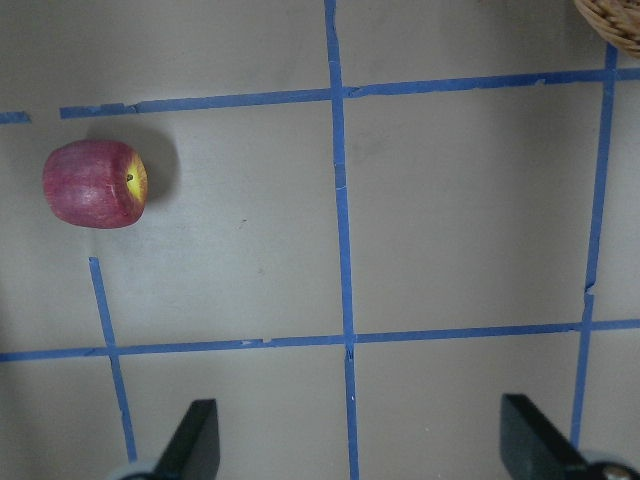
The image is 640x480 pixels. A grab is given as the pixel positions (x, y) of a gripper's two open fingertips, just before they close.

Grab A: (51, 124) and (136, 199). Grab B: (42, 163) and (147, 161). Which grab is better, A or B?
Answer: B

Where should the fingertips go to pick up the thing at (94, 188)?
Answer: [[87, 133], [107, 231]]

